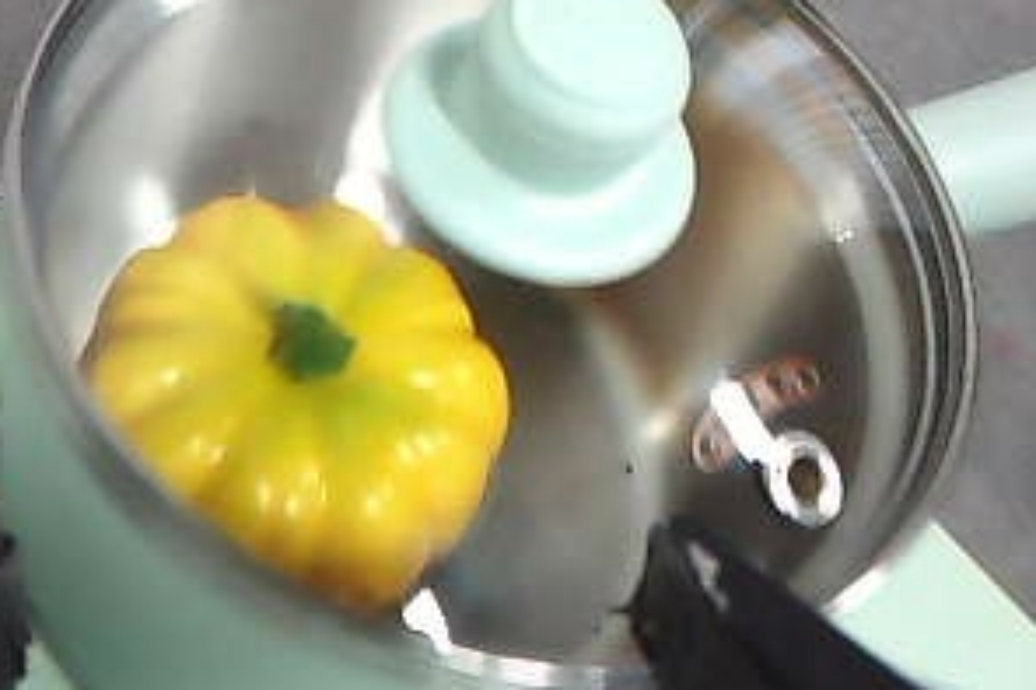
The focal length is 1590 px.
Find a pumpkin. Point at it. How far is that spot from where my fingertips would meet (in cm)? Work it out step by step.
Where the fingertips would meet: pixel (351, 576), depth ≈ 12.3 cm
Pumpkin: pixel (302, 397), depth ≈ 27.6 cm
Forward = object depth - fingertip depth = 27.6 - 12.3 = 15.3 cm
Right of the fingertips ≈ -0.7 cm
Down from the fingertips ≈ 0.6 cm
Distance = sqrt(forward^2 + right^2 + down^2) = sqrt(15.3^2 + (-0.7)^2 + 0.6^2) = 15.3 cm
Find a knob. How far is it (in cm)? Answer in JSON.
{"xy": [547, 120], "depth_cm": 22.4}
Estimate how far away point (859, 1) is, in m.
0.522
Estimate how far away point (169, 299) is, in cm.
27.9
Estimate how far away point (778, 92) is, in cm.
29.3
